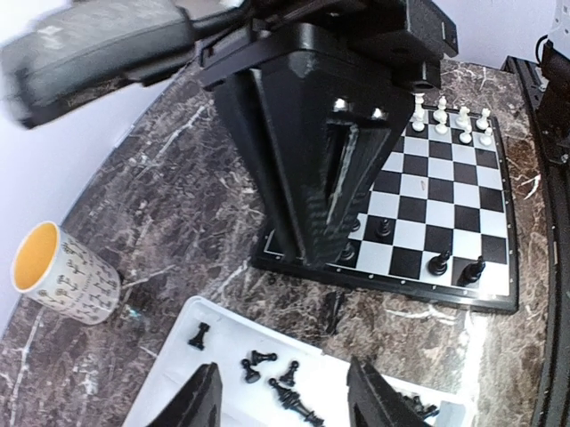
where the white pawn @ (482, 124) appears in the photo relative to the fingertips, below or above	above
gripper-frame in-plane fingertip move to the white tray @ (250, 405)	left 3 centimeters, down 17 centimeters
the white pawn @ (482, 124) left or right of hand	right
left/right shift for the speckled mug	left 22 centimeters
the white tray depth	24 centimeters
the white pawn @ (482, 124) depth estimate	34 centimeters
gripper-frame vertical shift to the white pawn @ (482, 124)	up 6 centimeters
